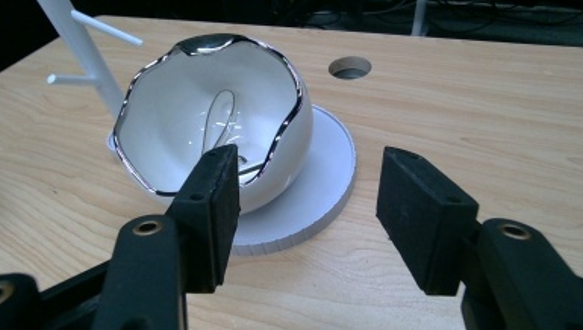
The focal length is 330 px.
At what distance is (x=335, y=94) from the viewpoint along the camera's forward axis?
1.171 ft

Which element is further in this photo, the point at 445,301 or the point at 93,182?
the point at 93,182

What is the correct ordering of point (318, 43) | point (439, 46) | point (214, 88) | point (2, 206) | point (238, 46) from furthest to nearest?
1. point (318, 43)
2. point (439, 46)
3. point (2, 206)
4. point (214, 88)
5. point (238, 46)

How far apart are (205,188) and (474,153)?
10.41 inches

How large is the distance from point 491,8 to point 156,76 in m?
2.076

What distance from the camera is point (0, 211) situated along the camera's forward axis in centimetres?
30.7

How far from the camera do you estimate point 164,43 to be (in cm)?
50.7

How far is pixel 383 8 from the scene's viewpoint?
1916 mm

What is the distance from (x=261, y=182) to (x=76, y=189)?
223mm

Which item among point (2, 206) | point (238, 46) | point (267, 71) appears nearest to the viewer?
point (238, 46)

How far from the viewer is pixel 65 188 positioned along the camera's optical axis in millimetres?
316

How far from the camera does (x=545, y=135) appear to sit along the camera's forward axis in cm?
28.1

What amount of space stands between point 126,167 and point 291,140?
10.6cm

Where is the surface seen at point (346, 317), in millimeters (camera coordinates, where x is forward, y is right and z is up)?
(204, 33, -94)

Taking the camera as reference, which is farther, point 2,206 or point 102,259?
point 2,206

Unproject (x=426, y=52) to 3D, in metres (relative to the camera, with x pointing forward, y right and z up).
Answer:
(0.390, 0.159, 0.133)

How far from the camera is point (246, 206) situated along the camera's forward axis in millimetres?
214

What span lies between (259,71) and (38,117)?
343mm

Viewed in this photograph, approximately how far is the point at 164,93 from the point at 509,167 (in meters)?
0.280

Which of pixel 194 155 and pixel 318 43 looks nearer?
pixel 194 155

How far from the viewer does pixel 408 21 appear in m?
1.765

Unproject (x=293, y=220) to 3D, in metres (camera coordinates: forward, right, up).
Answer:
(0.240, 0.001, -0.040)

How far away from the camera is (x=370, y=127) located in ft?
1.035
